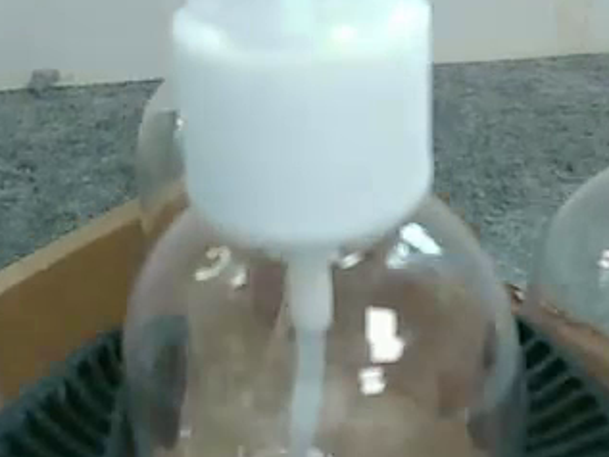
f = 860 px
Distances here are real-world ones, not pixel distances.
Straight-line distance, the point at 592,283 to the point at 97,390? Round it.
0.07 m.
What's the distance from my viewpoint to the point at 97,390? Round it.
0.10 m.
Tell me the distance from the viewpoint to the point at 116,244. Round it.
0.19 m.
